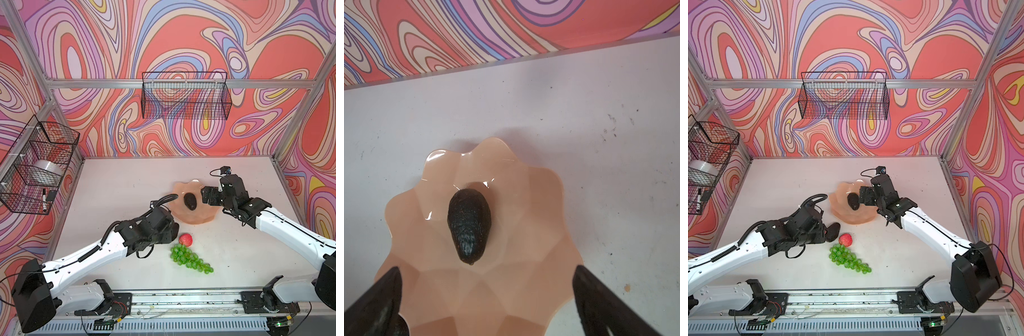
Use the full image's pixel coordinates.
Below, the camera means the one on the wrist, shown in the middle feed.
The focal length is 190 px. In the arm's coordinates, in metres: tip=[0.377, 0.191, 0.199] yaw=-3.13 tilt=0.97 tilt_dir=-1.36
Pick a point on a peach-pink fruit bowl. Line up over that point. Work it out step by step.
Peach-pink fruit bowl: at (517, 292)
Where the gripper would land: (520, 273)
Gap right in the image ≈ -0.005 m
Gap up in the image ≈ -0.019 m
Image right, in the arm's axes = (cos(yaw), sin(yaw)) = (cos(-3.13), sin(-3.13)) = (-1.000, -0.012)
Image up, in the arm's axes = (-sin(yaw), cos(yaw)) = (0.012, -1.000)
Move = gap right * image right + gap up * image up = -0.005 * (-1.000, -0.012) + (-0.019) * (0.012, -1.000) = (0.005, 0.019) m
Target = tip + move = (0.377, 0.191) + (0.005, 0.019) = (0.382, 0.210) m
Length of the move = sqrt(0.005^2 + 0.019^2) = 0.01965 m
Already lined up (within 0.02 m)? 0.01965 < 0.02, so yes
